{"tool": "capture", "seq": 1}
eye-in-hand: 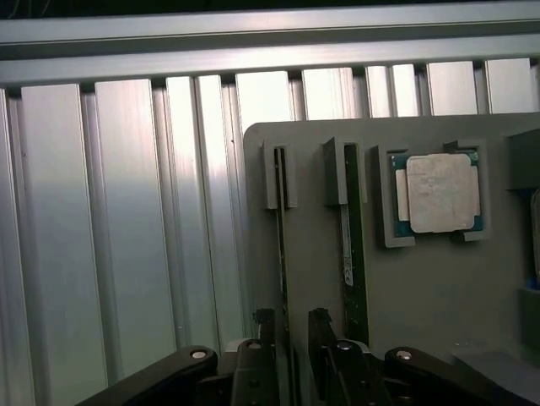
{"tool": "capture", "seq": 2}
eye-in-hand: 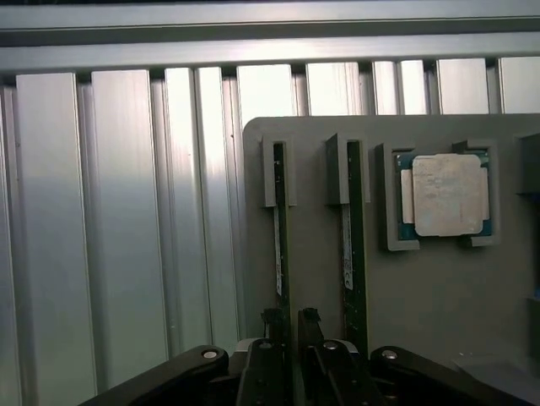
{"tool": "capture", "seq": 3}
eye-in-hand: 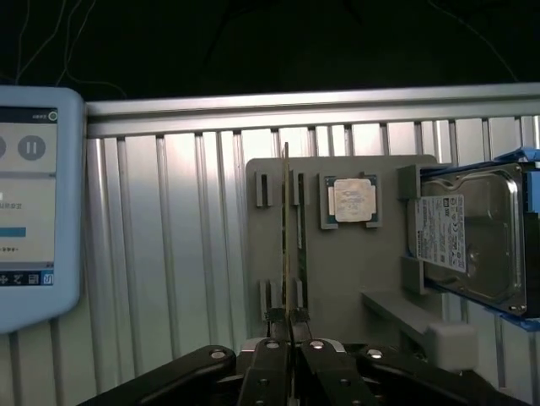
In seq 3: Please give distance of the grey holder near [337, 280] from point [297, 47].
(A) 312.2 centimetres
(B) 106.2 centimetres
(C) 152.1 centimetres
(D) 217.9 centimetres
B
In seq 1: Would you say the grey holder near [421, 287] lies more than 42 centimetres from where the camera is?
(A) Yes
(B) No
B
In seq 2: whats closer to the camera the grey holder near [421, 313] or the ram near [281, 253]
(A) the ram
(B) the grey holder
A
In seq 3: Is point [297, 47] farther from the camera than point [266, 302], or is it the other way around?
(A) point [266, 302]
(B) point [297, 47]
B
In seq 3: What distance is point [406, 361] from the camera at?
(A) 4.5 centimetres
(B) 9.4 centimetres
B
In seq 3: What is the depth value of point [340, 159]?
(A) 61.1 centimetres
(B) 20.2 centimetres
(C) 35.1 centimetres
C
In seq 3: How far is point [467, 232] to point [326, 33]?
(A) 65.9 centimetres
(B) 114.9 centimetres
B
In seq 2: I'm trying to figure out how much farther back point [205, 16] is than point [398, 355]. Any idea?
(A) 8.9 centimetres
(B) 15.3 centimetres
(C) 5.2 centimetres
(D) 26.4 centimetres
A
